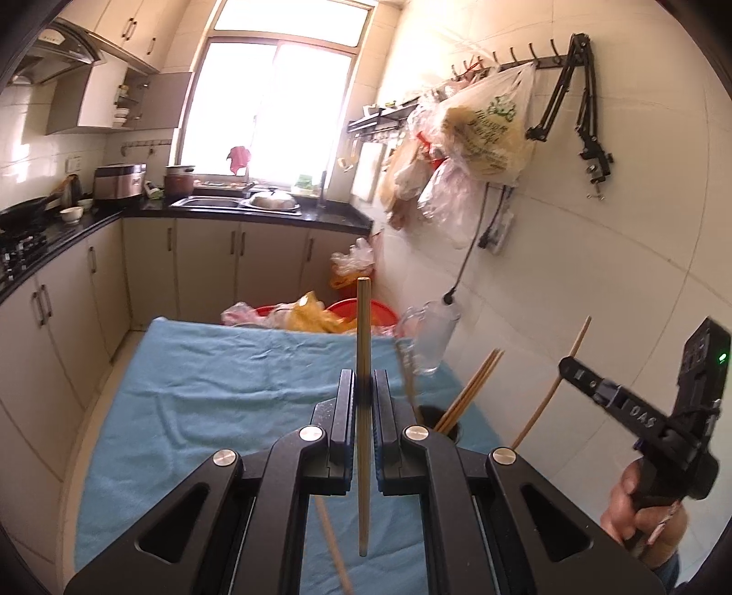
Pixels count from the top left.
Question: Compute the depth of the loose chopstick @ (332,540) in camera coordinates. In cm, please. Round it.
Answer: Approximately 25 cm.

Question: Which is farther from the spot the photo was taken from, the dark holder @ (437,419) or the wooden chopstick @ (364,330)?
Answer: The dark holder.

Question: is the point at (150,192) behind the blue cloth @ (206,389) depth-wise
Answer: Yes.

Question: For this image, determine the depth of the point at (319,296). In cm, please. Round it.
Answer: Approximately 162 cm.

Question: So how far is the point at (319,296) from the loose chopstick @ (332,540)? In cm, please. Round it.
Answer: Approximately 142 cm.

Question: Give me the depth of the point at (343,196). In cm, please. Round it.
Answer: Approximately 185 cm.

